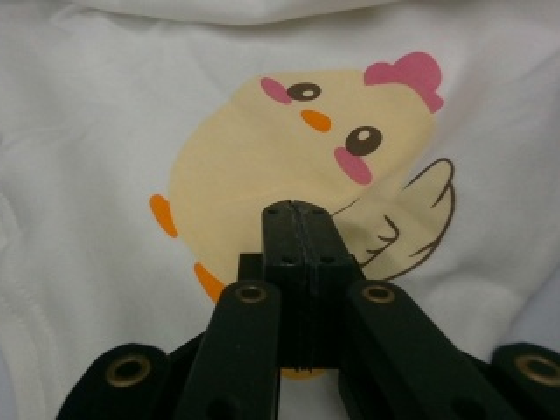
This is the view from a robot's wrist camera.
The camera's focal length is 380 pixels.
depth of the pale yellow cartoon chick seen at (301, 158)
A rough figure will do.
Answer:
13 centimeters, roughly.
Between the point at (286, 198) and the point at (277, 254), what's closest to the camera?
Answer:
Going with the point at (277, 254).
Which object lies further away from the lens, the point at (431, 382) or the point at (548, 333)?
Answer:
The point at (548, 333) is the farther one.
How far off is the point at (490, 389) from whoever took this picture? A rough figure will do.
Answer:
5 centimeters from the camera.
